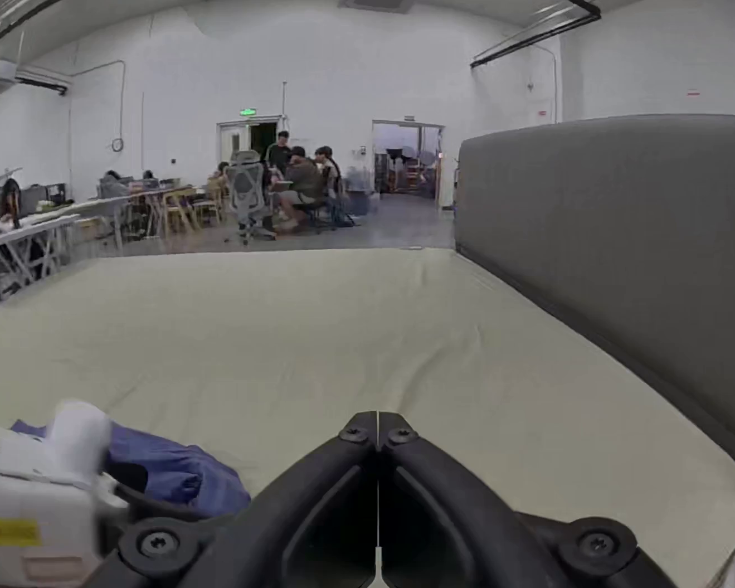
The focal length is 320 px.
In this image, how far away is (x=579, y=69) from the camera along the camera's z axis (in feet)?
16.530

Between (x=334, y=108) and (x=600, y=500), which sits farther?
(x=334, y=108)

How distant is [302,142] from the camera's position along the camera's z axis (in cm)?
637.7

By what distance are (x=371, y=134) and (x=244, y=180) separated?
4070mm

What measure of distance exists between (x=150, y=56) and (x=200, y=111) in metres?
2.173

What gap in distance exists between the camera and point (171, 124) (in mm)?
5624

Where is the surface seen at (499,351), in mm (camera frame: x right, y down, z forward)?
(272, 121, 612)

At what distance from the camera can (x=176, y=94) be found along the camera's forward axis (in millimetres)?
5380

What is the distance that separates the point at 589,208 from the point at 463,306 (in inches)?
16.22

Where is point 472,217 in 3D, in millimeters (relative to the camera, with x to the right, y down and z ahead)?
(429, -309, 1218)

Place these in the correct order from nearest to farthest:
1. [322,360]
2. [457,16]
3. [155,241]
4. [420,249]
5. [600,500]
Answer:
[600,500]
[322,360]
[420,249]
[155,241]
[457,16]

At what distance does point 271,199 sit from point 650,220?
4.045 m

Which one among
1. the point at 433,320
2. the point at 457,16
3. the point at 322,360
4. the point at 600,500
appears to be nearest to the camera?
the point at 600,500

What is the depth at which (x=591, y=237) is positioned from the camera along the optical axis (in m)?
0.602

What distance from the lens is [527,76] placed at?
6.359 meters

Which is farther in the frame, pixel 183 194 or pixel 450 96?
pixel 450 96

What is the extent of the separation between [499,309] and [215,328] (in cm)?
72.4

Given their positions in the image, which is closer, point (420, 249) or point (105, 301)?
point (105, 301)

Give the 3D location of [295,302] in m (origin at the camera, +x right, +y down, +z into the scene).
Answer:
(-0.199, 0.024, 0.854)

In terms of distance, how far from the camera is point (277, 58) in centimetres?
552.4

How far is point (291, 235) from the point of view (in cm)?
438.1

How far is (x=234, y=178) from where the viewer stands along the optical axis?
11.389 ft

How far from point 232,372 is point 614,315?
2.570 feet
